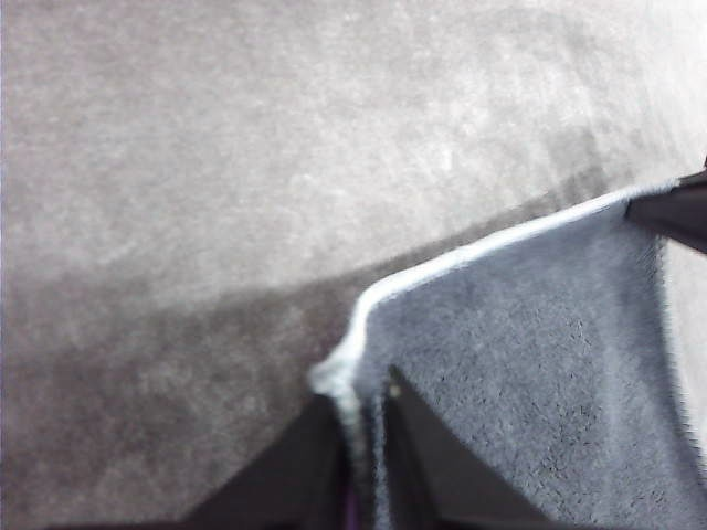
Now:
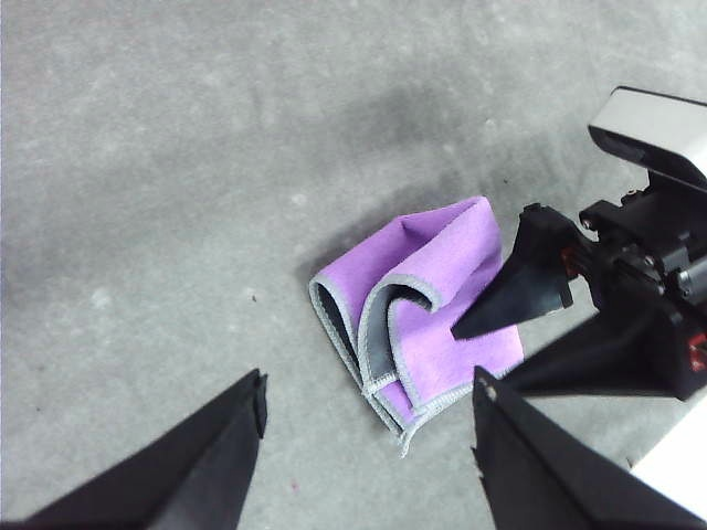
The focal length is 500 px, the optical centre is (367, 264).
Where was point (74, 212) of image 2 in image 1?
out of view
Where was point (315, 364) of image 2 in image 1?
out of view
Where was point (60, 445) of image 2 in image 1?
out of view
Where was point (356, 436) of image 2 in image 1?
out of view
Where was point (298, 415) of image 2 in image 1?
out of view
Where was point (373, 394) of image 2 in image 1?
out of view
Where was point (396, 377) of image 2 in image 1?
out of view
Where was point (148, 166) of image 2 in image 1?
out of view
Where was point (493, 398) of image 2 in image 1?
on the gripper
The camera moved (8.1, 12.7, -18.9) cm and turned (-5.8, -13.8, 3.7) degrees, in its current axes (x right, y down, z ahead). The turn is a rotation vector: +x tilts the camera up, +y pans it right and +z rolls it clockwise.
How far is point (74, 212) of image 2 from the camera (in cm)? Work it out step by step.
Same point in image 1: out of view, so can't triangulate
Depth ≈ 27.0 cm
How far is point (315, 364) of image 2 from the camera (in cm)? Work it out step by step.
Same point in image 1: out of view, so can't triangulate
Depth ≈ 31.4 cm
